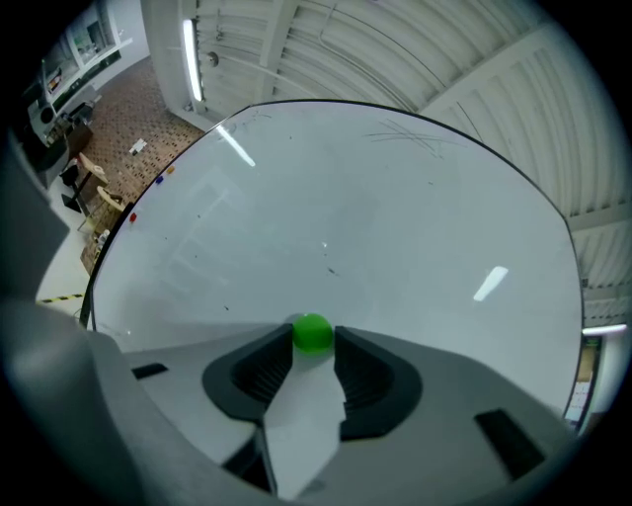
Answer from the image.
[request] Which is the far one, the point at <382, 187> or the point at <417, 282>?
(A) the point at <382, 187>
(B) the point at <417, 282>
[reply] A
[request] The point at <282, 213> to the green magnet @ <313, 334>, how far?
(A) 259 millimetres
(B) 58 millimetres
(C) 549 millimetres
(D) 122 millimetres
[reply] D
[request] What is the Euclidean distance between the point at <229, 296> and the point at <382, 187>?
(A) 93 millimetres
(B) 203 millimetres
[reply] B
[request] Hey, which is nearer the camera, the point at <238, 142> or the green magnet @ <313, 334>?
(A) the point at <238, 142>
(B) the green magnet @ <313, 334>
[reply] B
[request] The point at <229, 296> and the point at <282, 213>: which one is nearer to the camera?
(A) the point at <229, 296>
(B) the point at <282, 213>
[reply] A
